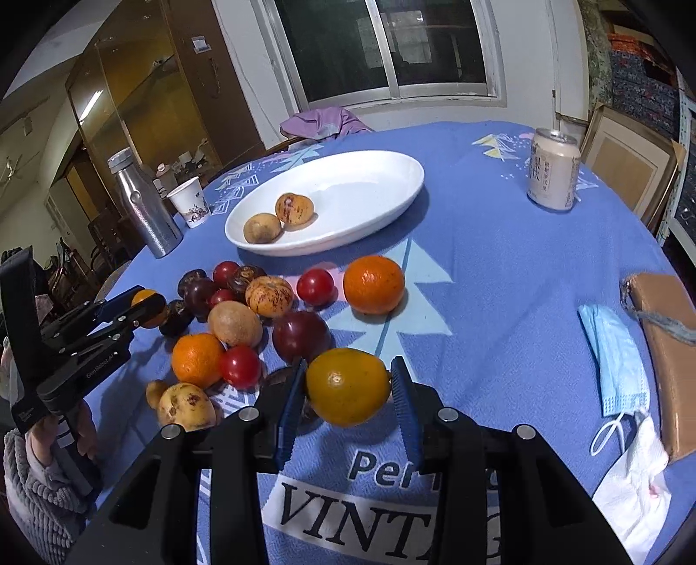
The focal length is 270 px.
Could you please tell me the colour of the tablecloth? Mostly blue
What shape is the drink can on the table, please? The drink can is cylindrical.
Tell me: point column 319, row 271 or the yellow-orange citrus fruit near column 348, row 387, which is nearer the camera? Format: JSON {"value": "yellow-orange citrus fruit near column 348, row 387"}
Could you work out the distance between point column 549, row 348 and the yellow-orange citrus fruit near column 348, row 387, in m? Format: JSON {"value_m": 0.14}
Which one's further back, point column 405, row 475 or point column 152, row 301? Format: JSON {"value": "point column 152, row 301"}
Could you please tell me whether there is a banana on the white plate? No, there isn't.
